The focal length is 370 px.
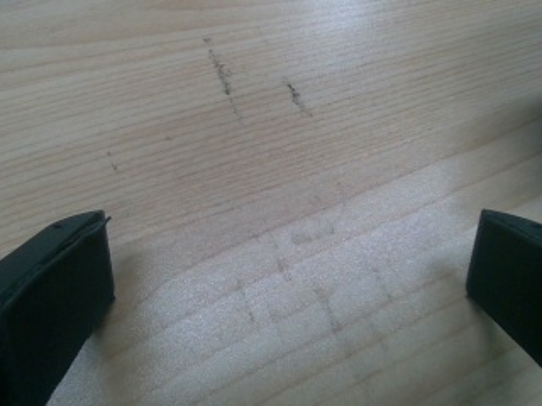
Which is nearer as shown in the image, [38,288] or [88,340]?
[38,288]

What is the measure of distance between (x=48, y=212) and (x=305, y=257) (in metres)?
0.076

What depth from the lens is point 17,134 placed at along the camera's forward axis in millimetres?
115

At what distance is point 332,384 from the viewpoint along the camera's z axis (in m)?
0.088

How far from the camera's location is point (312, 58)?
0.441ft

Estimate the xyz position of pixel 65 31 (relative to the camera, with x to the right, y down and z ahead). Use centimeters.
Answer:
(-8.0, -6.7, 13.6)

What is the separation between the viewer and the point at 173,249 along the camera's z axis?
100 mm

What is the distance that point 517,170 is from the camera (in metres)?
0.117

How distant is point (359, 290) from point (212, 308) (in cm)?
3.9

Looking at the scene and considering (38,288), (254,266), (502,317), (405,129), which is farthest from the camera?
(405,129)

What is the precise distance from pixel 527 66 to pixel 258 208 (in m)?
0.113

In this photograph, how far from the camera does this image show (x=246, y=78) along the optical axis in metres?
0.129

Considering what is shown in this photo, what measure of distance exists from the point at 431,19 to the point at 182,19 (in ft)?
0.320

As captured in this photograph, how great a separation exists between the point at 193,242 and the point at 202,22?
0.091m

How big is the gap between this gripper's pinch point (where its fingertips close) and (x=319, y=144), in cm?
2.8

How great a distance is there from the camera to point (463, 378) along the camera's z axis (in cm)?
9.0

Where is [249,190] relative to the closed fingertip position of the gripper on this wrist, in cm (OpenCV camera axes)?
(-1.0, -1.0, -0.3)

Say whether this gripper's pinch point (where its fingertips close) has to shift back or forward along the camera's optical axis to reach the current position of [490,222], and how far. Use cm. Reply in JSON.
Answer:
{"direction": "back", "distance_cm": 3.3}

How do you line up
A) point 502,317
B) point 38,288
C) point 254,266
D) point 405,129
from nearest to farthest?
point 38,288 → point 502,317 → point 254,266 → point 405,129

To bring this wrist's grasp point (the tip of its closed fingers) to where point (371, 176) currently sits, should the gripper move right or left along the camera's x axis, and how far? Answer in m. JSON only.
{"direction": "right", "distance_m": 0.027}

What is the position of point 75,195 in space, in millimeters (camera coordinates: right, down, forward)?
(-59, -2, 106)

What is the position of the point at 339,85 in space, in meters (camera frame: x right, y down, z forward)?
(0.024, -0.041, 0.129)

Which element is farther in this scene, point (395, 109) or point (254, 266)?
point (395, 109)

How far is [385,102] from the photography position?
127mm

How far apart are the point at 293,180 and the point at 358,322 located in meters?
0.044

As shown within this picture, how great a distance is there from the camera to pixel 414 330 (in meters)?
0.094

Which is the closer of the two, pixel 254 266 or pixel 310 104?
pixel 254 266
